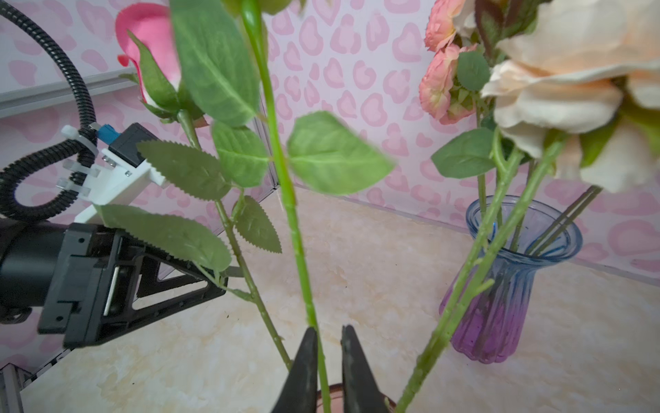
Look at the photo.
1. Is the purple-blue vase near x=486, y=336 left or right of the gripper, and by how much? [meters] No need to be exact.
Something like 0.21m right.
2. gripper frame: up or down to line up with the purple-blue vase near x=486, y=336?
Move the gripper down.
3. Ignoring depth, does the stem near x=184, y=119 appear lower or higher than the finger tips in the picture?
The stem near x=184, y=119 is higher in the picture.
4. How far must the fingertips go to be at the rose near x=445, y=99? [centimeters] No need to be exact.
Roughly 26cm.
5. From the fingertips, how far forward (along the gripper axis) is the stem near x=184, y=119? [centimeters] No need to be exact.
Still 9cm.
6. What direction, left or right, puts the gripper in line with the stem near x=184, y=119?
My answer: left.
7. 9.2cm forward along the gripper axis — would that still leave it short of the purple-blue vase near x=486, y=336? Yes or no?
Yes.
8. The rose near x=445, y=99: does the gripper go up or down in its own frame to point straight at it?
Move the gripper up.
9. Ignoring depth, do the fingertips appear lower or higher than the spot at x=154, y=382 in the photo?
The fingertips are higher in the photo.
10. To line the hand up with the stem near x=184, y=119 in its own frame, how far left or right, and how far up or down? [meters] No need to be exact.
Shift 0.09m left and 0.07m up.
